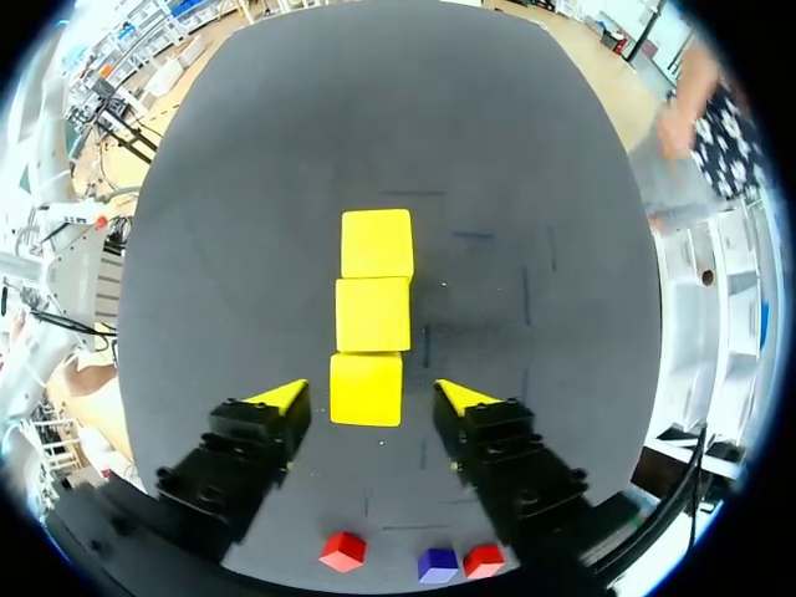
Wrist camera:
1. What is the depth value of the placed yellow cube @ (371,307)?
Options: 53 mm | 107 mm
107 mm
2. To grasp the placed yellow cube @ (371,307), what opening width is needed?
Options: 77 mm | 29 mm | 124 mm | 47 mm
29 mm
